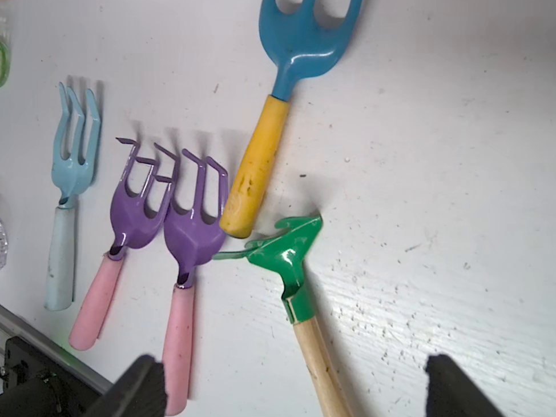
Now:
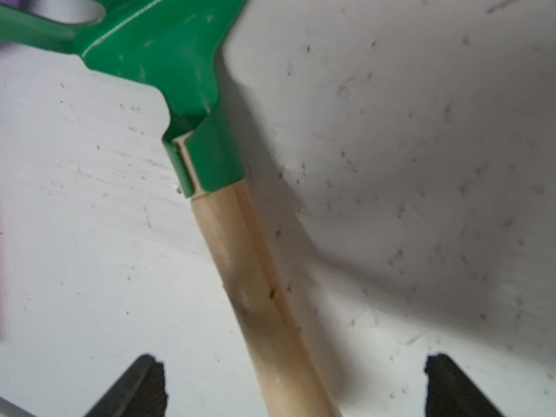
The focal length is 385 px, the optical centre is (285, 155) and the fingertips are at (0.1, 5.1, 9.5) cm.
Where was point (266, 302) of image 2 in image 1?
[324, 373]
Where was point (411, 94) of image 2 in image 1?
[381, 281]
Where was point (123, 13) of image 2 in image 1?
[264, 242]
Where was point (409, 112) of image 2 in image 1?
[381, 288]
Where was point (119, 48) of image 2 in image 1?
[262, 255]
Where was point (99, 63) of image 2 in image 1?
[253, 261]
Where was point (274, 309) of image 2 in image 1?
[328, 377]
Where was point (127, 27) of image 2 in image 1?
[266, 247]
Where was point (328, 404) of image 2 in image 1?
out of view
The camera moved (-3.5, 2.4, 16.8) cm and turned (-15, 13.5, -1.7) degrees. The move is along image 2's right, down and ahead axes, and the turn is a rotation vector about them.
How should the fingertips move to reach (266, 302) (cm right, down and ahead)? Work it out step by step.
In image 1: (324, 373)
Lens distortion: small, but non-square pixels can throw off triangulation
Estimated depth ≈ 10.9 cm
Right of the camera ≈ -0.5 cm
Down from the camera ≈ 3.9 cm
From the fingertips = (right, down, depth) − fingertips = (-0.5, 3.9, 10.9) − (0.1, 5.1, 9.5) = (-0.6, -1.2, 1.4) cm
Would closing now pinch that exact spot? no
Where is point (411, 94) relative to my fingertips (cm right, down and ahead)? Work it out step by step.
In image 1: (381, 281)
Lens distortion: small
With the camera's turn undone = (381, 281) rotated by (15, -13.5, 1.7) degrees = (284, 175)
Parallax in x = 284 − 411 = -127 px
Pixels from centre = 284 − 285 = -1 px
Depth = (focal length × move right − pixels from centre × move ahead) / parallax = (385 × (-3.5) − (-1) × 16.8) / (-127) = (-1347.5 − (-16.8)) / (-127) = -1330.7 / (-127) = 10.5 cm
Right of the camera = (x − centre x) × depth / focal length = (411 − 285) × 10.5 / 385 = 3.4 cm
Down from the camera = (y − centre y) × depth / focal length = (94 − 155) × 10.5 / 385 = -1.7 cm
From the fingertips = (right, down, depth) − fingertips = (3.4, -1.7, 10.5) − (0.1, 5.1, 9.5) = (3.3, -6.8, 1.0) cm
Would closing now pinch that exact spot? no
